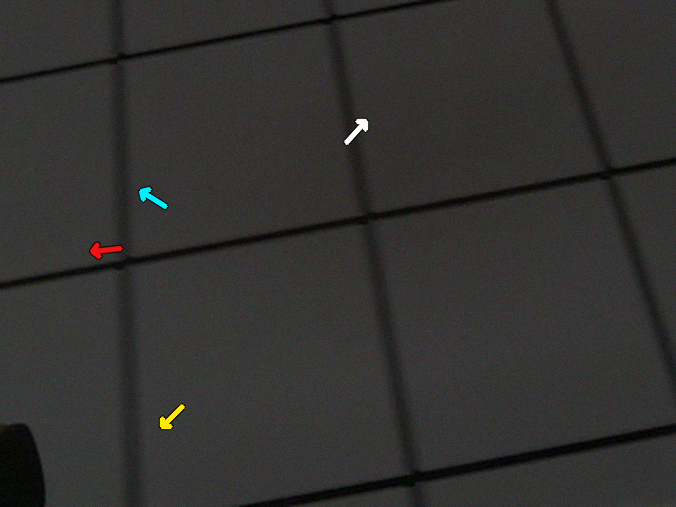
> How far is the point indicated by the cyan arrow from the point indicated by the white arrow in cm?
Around 10.0 centimetres.
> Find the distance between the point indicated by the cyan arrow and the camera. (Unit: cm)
Around 32.0 centimetres.
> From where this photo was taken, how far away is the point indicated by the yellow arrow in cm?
Around 28.8 centimetres.
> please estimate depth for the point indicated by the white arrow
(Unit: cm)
Around 32.0 centimetres.
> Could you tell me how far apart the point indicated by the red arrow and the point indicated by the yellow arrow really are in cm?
Around 7.8 centimetres.
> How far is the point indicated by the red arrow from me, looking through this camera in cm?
Around 31.4 centimetres.
